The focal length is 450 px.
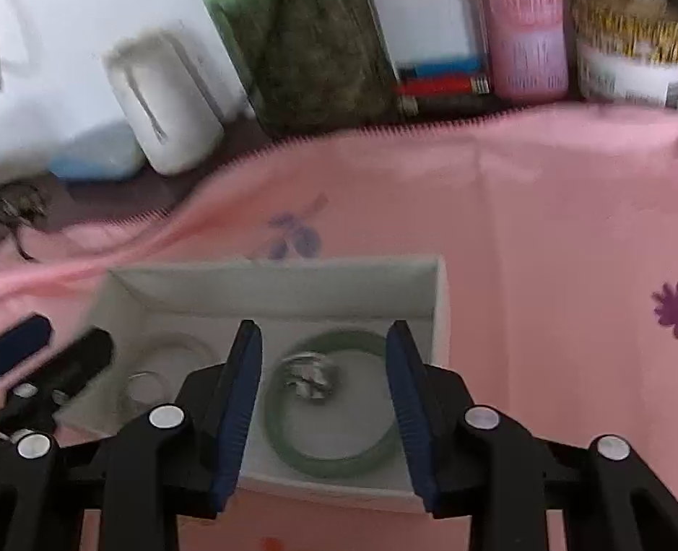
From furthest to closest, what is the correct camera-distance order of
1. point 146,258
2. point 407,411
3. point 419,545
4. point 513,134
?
point 146,258
point 513,134
point 419,545
point 407,411

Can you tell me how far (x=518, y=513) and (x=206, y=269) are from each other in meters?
0.185

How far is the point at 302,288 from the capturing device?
20.7 centimetres

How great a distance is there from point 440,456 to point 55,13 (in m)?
0.471

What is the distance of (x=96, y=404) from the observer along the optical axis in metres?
0.212

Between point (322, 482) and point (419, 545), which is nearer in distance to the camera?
point (419, 545)

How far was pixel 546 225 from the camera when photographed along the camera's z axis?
0.220m

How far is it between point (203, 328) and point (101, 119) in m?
0.324

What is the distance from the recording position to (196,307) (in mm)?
242

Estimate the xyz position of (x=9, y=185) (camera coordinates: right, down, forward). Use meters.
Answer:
(-0.479, -0.118, 0.506)

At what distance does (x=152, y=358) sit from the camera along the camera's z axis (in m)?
0.241

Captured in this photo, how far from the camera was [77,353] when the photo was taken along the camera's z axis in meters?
0.148

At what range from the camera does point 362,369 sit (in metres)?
0.204

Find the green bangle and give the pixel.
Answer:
(336,413)

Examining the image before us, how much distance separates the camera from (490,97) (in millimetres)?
298

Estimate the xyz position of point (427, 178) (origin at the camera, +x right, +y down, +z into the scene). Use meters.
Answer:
(0.055, -0.059, 0.263)

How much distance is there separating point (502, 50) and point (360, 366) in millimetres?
227

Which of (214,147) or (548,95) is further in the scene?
(214,147)
